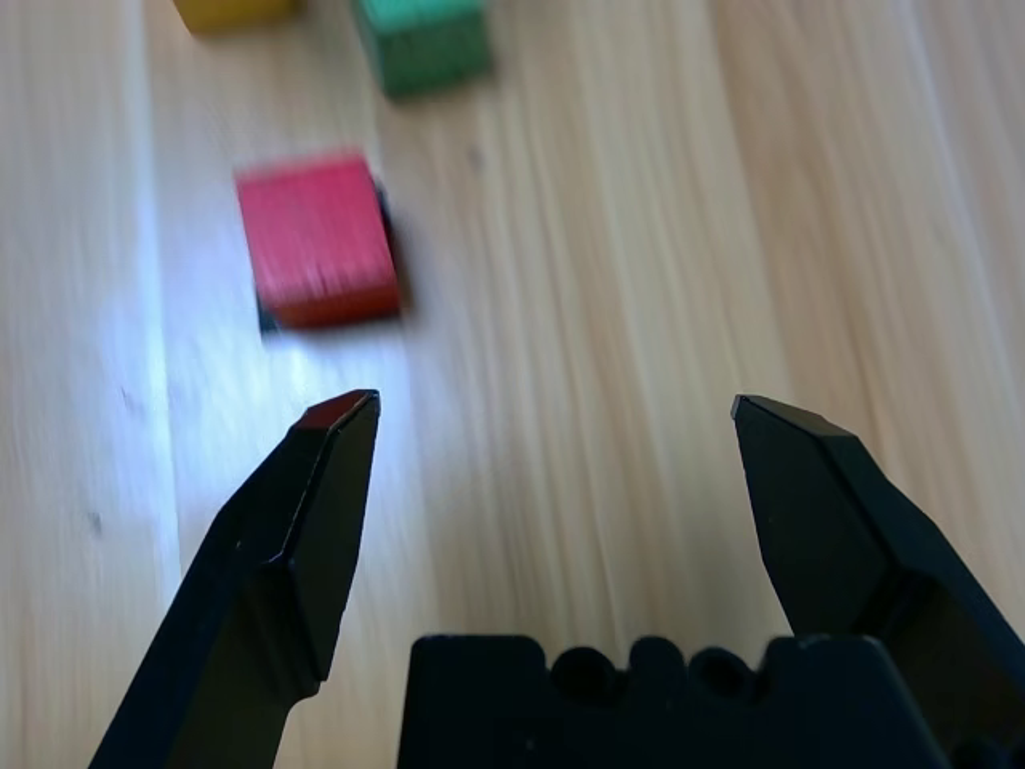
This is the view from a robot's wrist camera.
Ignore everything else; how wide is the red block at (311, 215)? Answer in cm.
3.9 centimeters
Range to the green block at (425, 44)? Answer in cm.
21.2 centimeters
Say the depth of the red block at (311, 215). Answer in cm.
18.6 centimeters
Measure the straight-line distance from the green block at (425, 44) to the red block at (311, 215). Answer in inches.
3.0 inches
